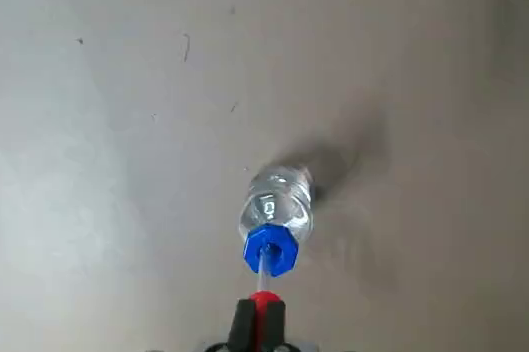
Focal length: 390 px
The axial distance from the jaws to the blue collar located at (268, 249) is 3.5 inches.
